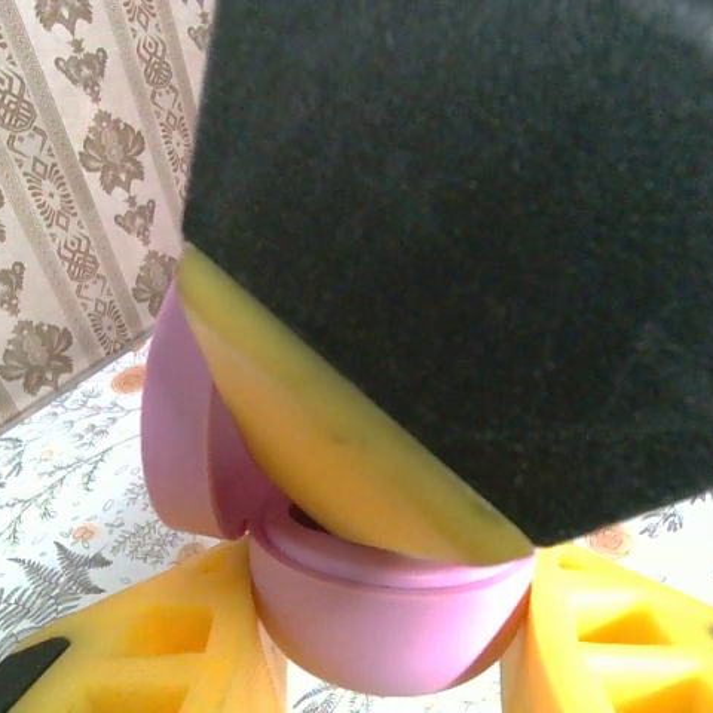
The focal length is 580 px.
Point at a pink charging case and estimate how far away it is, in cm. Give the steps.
Location: (379, 623)
Edge pixels: (143, 408), (488, 666)
Span in the image = sqrt((488 - 143)^2 + (666 - 408)^2) = 431 px
True span ≈ 5.0 cm
Distance from the camera = focal length * true span / span in the image = 580 * 5.0 / 431 = 6.7 cm
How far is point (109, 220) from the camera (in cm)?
54.1
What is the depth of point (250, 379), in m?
0.047
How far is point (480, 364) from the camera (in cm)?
3.9
